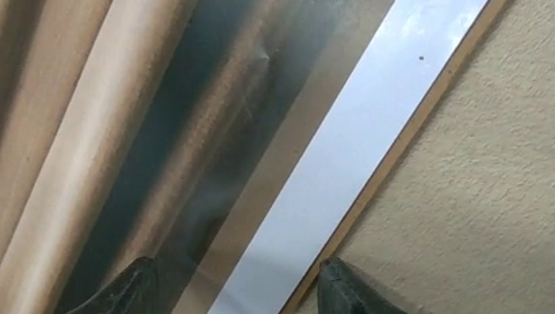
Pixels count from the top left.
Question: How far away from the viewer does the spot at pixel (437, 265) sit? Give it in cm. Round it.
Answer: 14 cm

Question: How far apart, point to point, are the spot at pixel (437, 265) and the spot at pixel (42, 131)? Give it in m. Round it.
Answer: 0.12 m

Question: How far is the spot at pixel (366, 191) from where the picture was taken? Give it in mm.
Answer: 146 mm

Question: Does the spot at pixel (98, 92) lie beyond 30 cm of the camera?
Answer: No

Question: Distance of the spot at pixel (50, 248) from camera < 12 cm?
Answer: No

